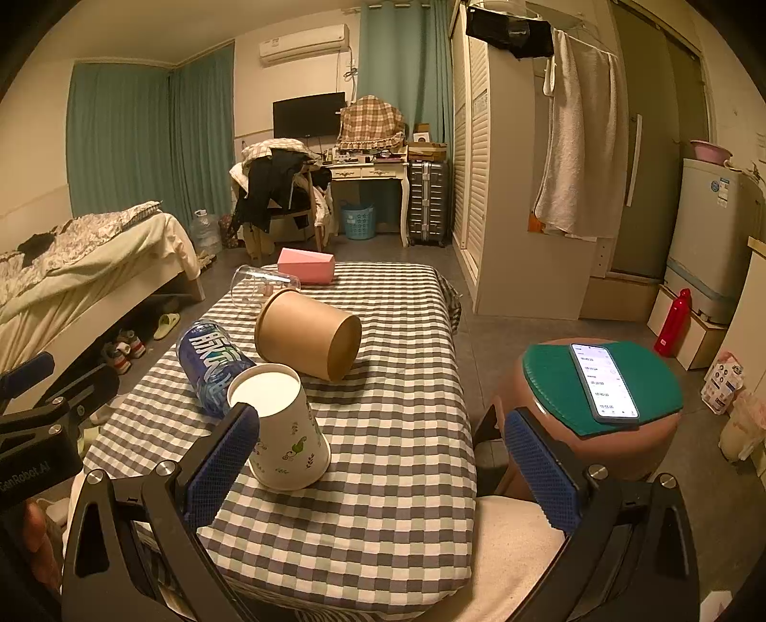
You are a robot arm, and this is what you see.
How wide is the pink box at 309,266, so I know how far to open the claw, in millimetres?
56 millimetres

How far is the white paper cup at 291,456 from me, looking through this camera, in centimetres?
18.0 centimetres

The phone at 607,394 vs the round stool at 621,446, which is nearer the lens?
the round stool

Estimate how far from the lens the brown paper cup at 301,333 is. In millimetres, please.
272 millimetres

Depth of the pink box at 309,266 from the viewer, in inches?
19.8 inches

